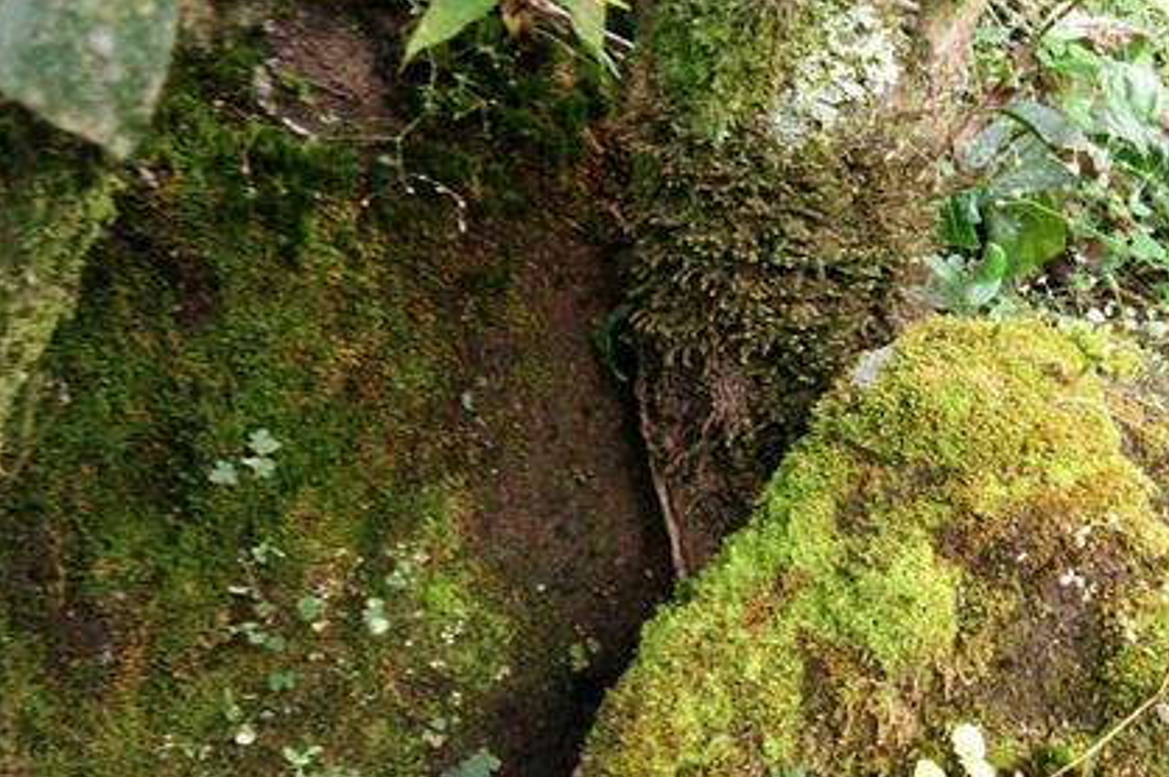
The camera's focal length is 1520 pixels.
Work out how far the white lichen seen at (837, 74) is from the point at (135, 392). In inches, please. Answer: roughly 17.3 inches
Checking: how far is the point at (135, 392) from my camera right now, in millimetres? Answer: roughly 840 millimetres
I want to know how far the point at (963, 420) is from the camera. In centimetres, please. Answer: roughly 91.8 centimetres
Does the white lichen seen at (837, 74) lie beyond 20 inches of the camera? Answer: yes
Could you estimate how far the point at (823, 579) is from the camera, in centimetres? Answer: roughly 87.1 centimetres
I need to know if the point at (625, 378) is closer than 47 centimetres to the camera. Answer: no
